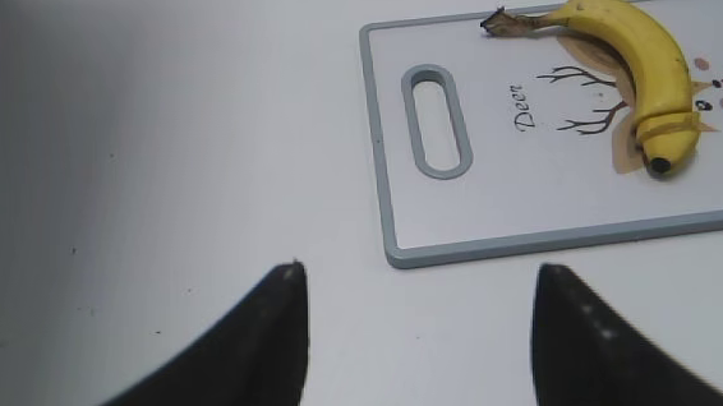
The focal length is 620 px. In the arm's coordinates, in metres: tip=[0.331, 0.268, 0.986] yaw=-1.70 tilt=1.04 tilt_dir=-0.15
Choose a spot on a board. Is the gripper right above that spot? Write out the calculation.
Board: at (418, 227)
Spot straight below the gripper: below the image
Gap right in the image ≈ 0.011 m
Gap up in the image ≈ 0.158 m
Image right, in the arm's axes = (cos(yaw), sin(yaw)) = (cos(-1.70), sin(-1.70)) = (-0.129, -0.992)
Image up, in the arm's axes = (-sin(yaw), cos(yaw)) = (0.992, -0.129)
Move = gap right × image right + gap up × image up = 0.011 × (-0.129, -0.992) + 0.158 × (0.992, -0.129) = (0.155, -0.031) m
Target = tip + move = (0.331, 0.268) + (0.155, -0.031) = (0.486, 0.237) m
Length of the move = √(0.155² + (-0.031)²) = 0.158 m
Lined up (within 0.02 m)? 0.158 ≥ 0.02, so no
